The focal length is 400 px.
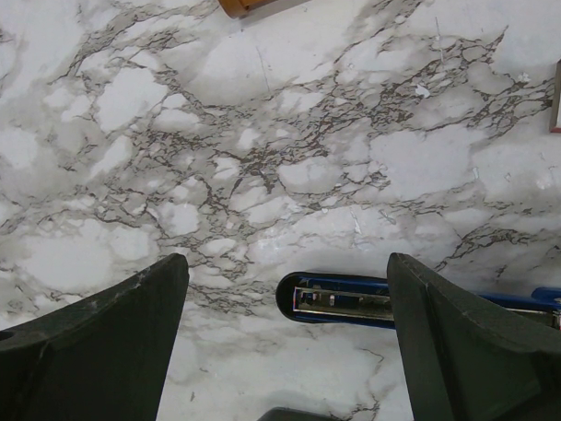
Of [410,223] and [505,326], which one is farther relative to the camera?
[410,223]

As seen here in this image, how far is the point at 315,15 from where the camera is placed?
0.252 m

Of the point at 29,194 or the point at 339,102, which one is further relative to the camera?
the point at 29,194

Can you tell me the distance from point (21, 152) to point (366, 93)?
0.263 metres

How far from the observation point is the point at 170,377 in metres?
0.271

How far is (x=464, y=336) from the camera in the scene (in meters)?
0.079

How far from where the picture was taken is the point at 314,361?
9.52 inches

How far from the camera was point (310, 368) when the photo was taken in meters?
0.242

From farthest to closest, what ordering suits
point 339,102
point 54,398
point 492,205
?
1. point 339,102
2. point 492,205
3. point 54,398

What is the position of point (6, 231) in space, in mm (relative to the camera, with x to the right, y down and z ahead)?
(-209, 16, 318)

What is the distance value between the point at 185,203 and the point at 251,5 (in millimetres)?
134

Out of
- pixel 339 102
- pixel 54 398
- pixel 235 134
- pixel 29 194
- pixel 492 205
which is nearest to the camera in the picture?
pixel 54 398

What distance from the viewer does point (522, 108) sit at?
21.3 centimetres

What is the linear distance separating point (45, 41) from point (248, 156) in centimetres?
19.3

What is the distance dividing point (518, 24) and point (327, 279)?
18.0cm

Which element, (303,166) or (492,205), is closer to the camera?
(492,205)

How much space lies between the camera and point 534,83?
0.212m

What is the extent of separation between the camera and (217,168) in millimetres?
268

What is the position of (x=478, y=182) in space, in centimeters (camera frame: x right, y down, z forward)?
(11.3, -1.6, 21.8)

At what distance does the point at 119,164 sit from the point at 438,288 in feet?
0.822

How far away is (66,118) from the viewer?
0.307 meters

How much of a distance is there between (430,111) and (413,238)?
7.5cm

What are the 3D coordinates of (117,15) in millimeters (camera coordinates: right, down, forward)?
(-118, -142, 298)
